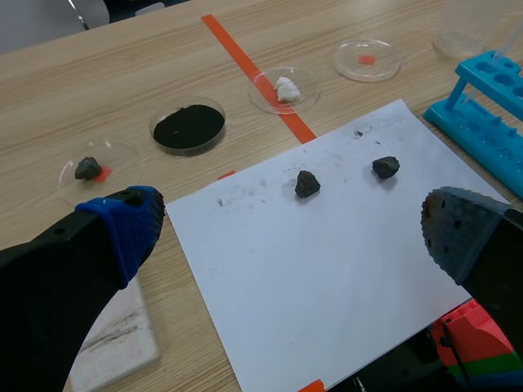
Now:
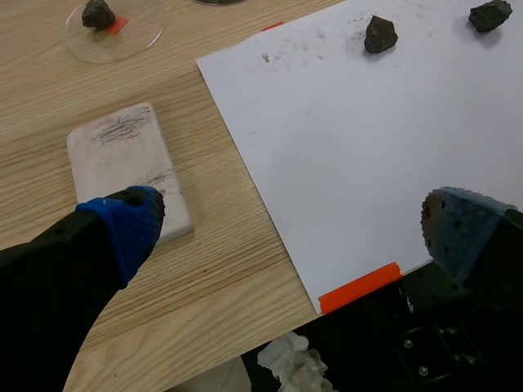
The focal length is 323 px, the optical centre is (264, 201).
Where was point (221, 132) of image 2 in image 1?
[184, 269]
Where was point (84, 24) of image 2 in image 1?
[76, 178]
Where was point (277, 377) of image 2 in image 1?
out of view
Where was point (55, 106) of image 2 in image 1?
hidden
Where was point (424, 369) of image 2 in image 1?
out of view
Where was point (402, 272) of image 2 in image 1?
[326, 387]
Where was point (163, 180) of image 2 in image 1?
[135, 317]
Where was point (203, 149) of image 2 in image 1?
[170, 284]
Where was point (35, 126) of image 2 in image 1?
hidden
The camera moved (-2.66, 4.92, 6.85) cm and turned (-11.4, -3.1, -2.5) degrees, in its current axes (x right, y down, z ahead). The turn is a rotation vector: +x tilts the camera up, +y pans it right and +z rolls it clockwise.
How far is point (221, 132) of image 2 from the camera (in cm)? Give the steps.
In image 1: (184, 269)
Lens distortion: small
With the camera's turn undone = (184, 269) rotated by (11.4, 3.1, 2.5) degrees = (202, 200)
Disparity in y = 200 - 132 = 68 px
Pixels from centre = 200 - 201 = -1 px
Depth = (focal length * move down - pixels from centre * move ahead) / disparity = (323 * 4.92 - (-1) * 6.85) / 68 = (1589.16 - (-6.85)) / 68 = 1596.01 / 68 = 23.5 cm
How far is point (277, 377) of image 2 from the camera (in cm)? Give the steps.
In image 1: out of view, so can't triangulate
Depth ~ 17.2 cm
